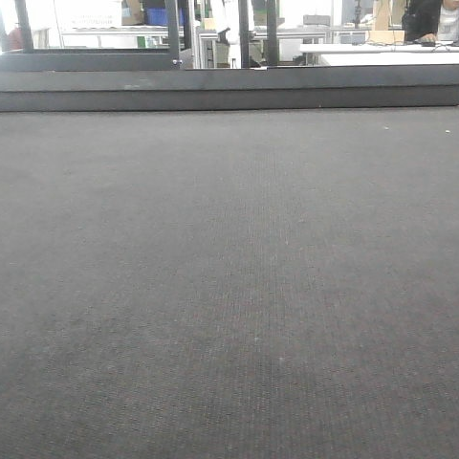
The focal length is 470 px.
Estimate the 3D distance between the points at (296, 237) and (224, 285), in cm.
10.0
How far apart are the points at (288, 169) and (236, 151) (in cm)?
11.9
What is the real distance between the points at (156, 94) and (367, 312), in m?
0.78
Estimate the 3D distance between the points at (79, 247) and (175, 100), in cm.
61.0
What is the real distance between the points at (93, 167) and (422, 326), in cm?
49.5
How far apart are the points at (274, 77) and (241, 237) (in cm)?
59.2
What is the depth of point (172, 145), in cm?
73.5
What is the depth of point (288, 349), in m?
0.28
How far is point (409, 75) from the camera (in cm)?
93.0
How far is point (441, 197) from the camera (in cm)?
51.2
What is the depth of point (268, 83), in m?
0.94
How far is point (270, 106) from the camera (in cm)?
96.6
